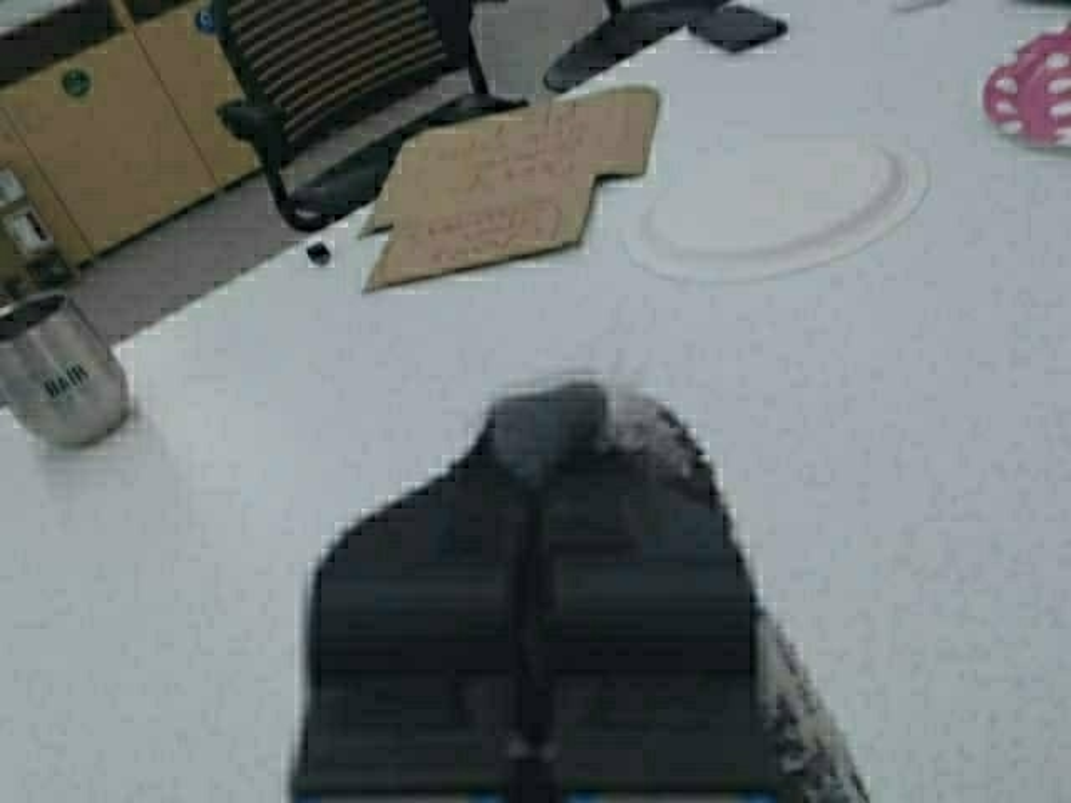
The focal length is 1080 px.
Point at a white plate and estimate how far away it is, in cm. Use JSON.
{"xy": [775, 208], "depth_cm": 73.4}
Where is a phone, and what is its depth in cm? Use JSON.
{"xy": [733, 29], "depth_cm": 103.8}
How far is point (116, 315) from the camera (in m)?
3.13
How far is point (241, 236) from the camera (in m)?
3.34
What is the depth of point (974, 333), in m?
0.56
